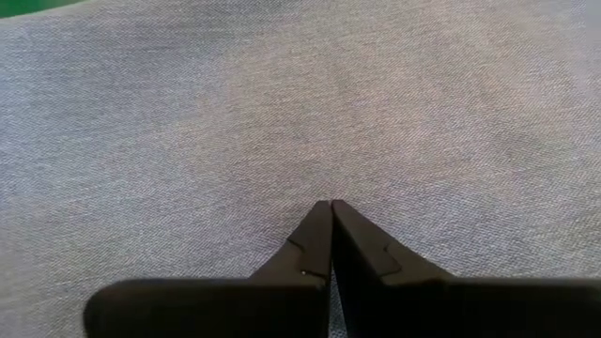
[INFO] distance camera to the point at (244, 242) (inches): 4
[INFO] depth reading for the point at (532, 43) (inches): 5
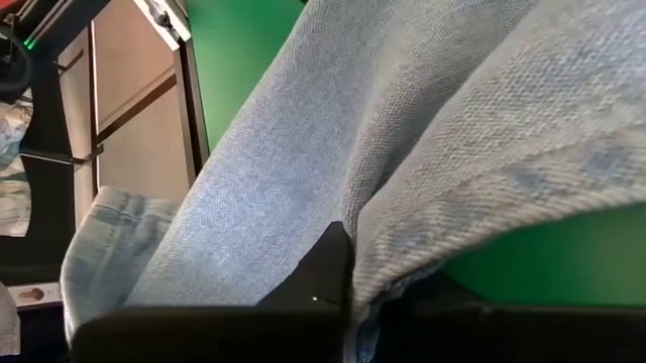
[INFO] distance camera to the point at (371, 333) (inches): 3
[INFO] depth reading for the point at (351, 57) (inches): 5
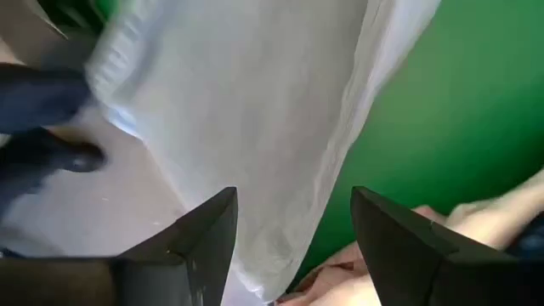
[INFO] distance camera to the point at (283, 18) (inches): 6
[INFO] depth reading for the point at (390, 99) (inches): 7
